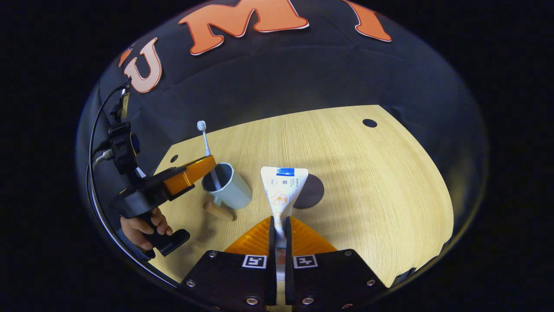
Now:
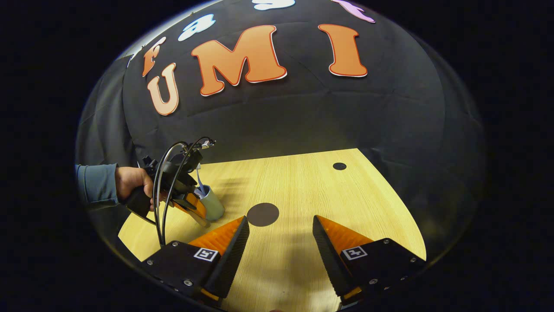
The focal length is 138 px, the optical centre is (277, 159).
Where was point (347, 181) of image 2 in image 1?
[384, 140]
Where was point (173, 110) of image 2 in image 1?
[156, 82]
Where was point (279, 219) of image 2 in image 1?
[326, 192]
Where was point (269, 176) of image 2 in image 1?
[295, 138]
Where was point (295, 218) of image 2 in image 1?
[344, 188]
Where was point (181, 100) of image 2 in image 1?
[165, 68]
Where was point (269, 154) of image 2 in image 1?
[284, 112]
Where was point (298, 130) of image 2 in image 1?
[320, 83]
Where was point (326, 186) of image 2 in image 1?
[366, 148]
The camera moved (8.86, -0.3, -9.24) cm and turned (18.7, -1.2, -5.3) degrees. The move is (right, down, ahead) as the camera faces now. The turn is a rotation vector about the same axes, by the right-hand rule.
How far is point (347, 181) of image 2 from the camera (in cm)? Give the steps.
In image 1: (384, 140)
Lens distortion: too large to triangulate
Depth by eye ≈ 39.2 cm
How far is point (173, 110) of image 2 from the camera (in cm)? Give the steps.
In image 1: (156, 82)
Lens distortion: too large to triangulate
Depth by eye ≈ 51.5 cm
